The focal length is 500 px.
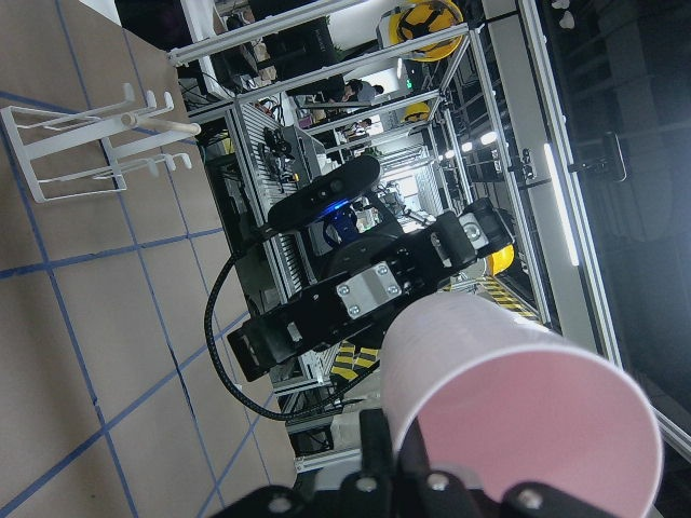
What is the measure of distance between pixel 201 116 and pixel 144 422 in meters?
1.428

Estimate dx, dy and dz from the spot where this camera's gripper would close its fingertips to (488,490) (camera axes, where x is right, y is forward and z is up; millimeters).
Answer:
(39, 22, -26)

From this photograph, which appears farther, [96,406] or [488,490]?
[96,406]

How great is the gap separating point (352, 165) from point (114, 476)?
0.603 meters

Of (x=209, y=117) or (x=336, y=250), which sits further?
(x=209, y=117)

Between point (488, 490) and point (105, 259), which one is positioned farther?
point (105, 259)

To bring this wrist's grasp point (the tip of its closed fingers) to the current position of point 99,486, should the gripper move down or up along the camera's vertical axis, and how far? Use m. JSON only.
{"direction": "down", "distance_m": 0.240}

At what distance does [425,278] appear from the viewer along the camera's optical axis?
0.919 ft

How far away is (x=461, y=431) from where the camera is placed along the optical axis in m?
0.199

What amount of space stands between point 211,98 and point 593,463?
2018 mm

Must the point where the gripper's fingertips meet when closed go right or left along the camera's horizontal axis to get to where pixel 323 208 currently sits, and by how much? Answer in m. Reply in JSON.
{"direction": "left", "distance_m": 0.030}

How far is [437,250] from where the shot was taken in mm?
276

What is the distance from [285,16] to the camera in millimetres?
1339

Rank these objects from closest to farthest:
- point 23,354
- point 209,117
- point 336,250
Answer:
point 336,250, point 23,354, point 209,117

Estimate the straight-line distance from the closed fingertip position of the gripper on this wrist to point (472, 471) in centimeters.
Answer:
4.5

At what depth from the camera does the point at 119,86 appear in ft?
3.301

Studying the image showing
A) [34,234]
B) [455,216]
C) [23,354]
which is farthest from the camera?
[34,234]

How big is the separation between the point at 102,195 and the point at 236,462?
62.1 cm

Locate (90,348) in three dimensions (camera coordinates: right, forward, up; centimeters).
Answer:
(-36.9, 71.5, -12.4)

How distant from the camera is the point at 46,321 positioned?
0.646m

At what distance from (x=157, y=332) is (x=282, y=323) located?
707 mm

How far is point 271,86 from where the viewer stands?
2024 mm

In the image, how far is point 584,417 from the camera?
0.165 metres

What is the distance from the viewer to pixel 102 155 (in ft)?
2.882

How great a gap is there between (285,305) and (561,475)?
16.1 cm

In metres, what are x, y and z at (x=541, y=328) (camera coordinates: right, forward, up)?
(0.057, 0.147, -0.020)

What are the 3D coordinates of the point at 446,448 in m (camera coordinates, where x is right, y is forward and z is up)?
(0.039, 0.198, -0.074)
